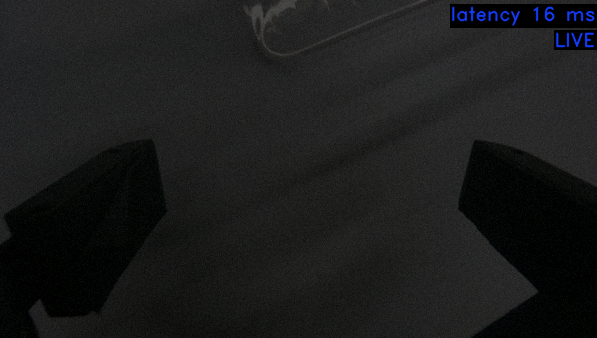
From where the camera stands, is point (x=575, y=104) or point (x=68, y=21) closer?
point (x=68, y=21)
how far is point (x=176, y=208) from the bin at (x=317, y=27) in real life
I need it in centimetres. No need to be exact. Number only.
8
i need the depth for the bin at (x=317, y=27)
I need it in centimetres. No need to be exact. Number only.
11
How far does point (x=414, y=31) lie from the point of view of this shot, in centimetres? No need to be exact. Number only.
12
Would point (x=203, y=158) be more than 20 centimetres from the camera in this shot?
No
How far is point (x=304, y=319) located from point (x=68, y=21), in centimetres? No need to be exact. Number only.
13
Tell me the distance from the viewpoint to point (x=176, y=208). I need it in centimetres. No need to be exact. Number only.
10
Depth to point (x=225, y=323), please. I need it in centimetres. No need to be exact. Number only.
10
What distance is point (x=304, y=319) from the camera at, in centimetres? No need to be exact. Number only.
11
